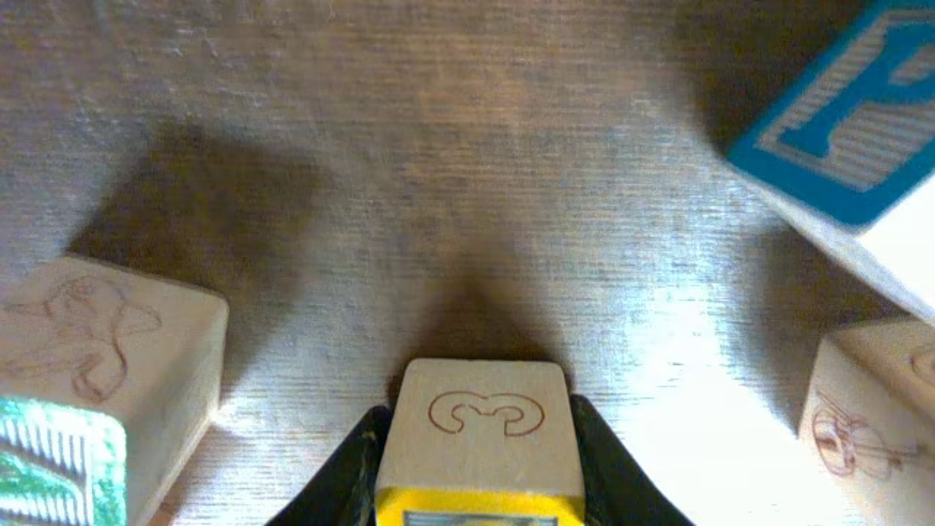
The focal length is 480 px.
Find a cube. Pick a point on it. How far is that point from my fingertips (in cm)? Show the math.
Where the fingertips would meet: at (462, 431), depth ≈ 9.5 cm
Cube: at (482, 462), depth ≈ 7.2 cm
Forward = object depth - fingertip depth = 7.2 - 9.5 = -2.3 cm
Right of the fingertips ≈ 0.3 cm
Down from the fingertips ≈ -0.4 cm
Total distance = √(forward² + right² + down²) = √((-2.3)² + 0.3² + (-0.4)²) = 2.4 cm
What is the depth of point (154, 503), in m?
0.075
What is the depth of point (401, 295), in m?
0.087
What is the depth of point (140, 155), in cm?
7.5
